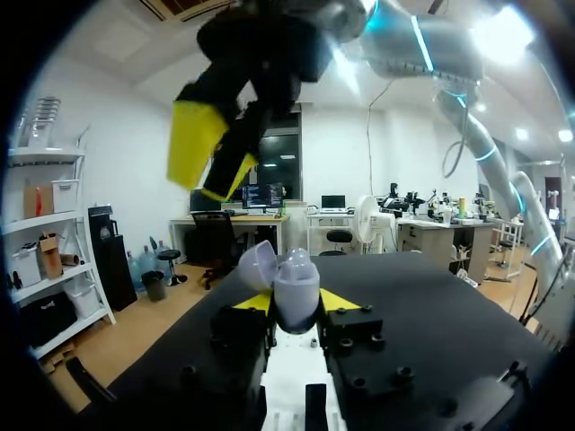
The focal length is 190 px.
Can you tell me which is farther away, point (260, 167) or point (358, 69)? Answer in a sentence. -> Of point (260, 167) and point (358, 69), the one farther from the camera is point (260, 167).
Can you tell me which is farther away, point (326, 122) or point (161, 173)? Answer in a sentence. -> Of point (326, 122) and point (161, 173), the one farther from the camera is point (326, 122).
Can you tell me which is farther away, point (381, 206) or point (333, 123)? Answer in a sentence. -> Of point (381, 206) and point (333, 123), the one farther from the camera is point (333, 123).
